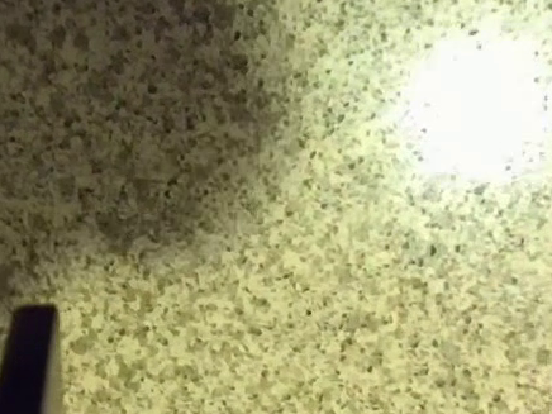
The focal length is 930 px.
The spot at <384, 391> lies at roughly 17.6 inches from the camera.
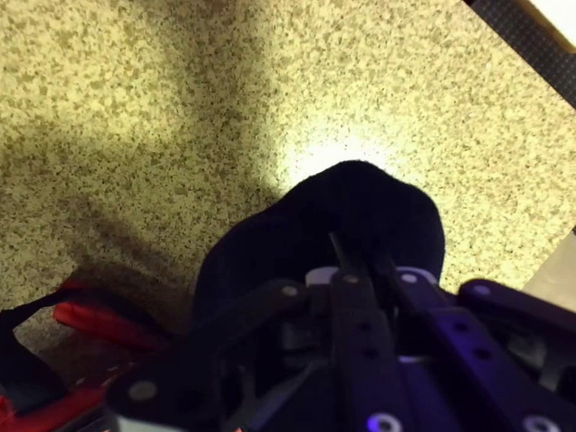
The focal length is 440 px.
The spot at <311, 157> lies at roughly 17.3 inches from the camera.
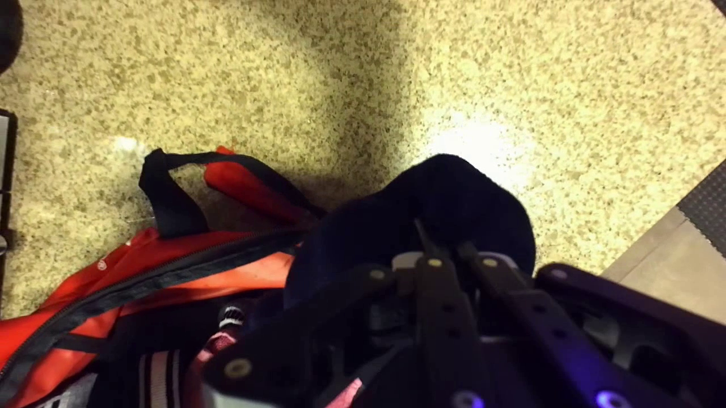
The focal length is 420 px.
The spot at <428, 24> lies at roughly 16.6 inches from the camera.
